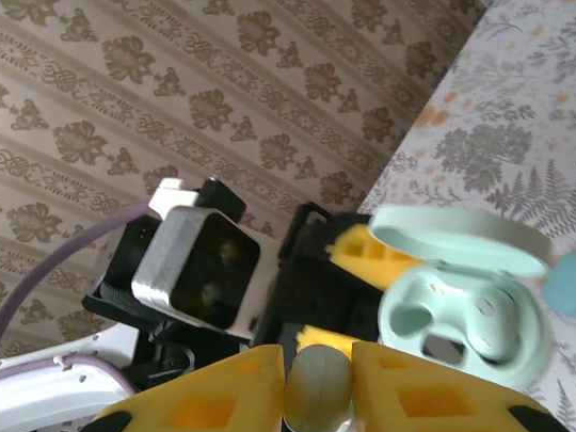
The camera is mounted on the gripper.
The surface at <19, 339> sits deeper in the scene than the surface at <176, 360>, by 0.399 m.
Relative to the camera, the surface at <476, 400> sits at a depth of 0.064 m.
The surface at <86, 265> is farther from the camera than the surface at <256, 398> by 0.600 m.
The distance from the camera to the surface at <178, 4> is 0.598 m.
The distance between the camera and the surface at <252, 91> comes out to 0.674 m.
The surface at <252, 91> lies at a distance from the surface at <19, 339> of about 0.537 m.
